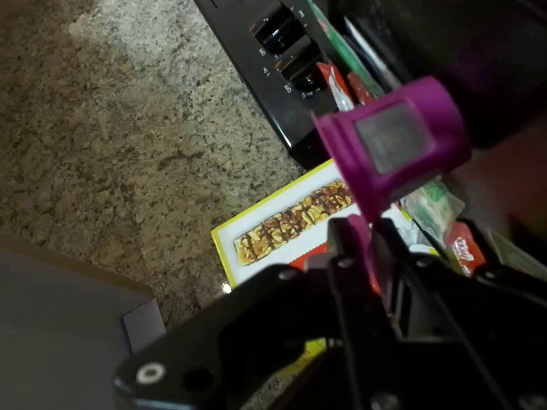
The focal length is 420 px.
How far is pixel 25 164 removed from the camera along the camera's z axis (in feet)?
2.32

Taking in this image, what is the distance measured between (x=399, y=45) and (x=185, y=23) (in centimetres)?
64.6

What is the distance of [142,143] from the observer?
0.64 meters

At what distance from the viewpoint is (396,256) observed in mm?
135

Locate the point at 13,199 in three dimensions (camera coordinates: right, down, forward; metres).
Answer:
(-0.415, -0.009, 0.682)

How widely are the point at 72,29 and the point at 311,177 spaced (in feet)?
2.26

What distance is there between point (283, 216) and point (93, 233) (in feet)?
1.17

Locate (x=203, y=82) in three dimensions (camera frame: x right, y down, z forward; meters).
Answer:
(-0.109, -0.190, 0.652)

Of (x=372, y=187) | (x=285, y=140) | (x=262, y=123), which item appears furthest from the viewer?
(x=262, y=123)

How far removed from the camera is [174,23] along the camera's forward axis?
730 millimetres

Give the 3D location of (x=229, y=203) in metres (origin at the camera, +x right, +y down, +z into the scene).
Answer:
(-0.057, -0.002, 0.551)

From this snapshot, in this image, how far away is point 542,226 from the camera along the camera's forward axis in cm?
13.4

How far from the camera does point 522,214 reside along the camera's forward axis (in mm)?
142

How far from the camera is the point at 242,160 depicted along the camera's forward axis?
1.872 ft

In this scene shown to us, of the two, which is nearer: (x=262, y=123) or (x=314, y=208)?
(x=314, y=208)

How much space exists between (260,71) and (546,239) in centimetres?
42.9

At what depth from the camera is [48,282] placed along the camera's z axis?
14.96 inches

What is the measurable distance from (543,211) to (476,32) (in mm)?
59

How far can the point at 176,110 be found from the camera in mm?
647

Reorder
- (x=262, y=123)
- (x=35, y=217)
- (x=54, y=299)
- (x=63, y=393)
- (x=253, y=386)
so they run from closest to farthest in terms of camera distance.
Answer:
1. (x=253, y=386)
2. (x=63, y=393)
3. (x=54, y=299)
4. (x=262, y=123)
5. (x=35, y=217)

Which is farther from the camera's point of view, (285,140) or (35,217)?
(35,217)

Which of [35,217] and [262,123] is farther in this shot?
[35,217]

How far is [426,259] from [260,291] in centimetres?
5.3
